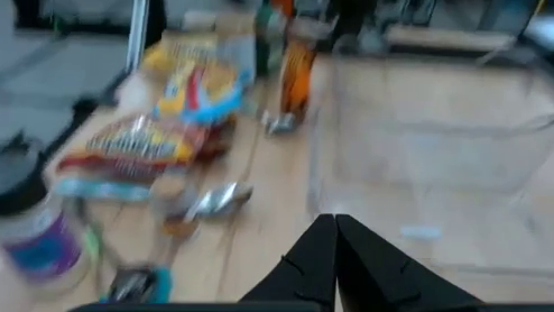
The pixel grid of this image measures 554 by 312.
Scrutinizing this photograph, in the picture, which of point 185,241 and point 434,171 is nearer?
point 185,241

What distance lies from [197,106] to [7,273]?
245 millimetres

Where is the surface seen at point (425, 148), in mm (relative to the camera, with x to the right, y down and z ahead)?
(194, -9, 462)

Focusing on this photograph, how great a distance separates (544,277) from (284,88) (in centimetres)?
36.2

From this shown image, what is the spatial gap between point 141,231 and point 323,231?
0.299m

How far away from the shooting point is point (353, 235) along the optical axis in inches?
3.41

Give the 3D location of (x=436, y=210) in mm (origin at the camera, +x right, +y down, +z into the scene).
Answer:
(170, 58, 374)

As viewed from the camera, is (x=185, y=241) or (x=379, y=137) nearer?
(x=185, y=241)

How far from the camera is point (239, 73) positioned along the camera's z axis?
20.64 inches

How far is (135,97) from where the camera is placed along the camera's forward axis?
0.552 m

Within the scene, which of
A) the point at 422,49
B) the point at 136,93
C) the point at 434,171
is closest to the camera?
the point at 434,171

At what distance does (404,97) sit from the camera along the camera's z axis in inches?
22.65

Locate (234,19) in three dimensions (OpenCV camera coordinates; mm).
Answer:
(-58, -188, 509)

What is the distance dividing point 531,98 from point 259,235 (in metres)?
0.535

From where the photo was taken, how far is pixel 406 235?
34.7 cm

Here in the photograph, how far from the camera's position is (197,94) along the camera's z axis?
17.84 inches

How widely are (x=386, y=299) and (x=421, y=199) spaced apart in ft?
1.175

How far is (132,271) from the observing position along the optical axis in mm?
306

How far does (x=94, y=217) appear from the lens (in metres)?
0.363

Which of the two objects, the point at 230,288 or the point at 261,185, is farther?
the point at 261,185

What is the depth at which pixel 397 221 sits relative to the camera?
36.0 cm

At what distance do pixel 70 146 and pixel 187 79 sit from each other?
0.164m

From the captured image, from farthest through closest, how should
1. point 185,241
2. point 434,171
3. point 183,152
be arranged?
point 434,171 > point 183,152 > point 185,241
